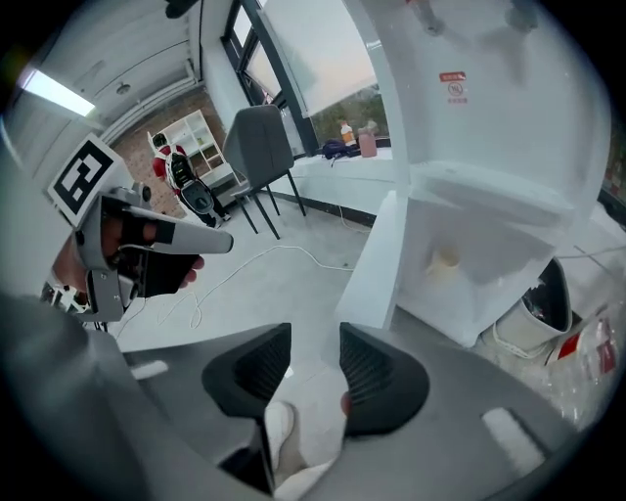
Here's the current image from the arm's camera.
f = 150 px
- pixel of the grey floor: (285, 285)
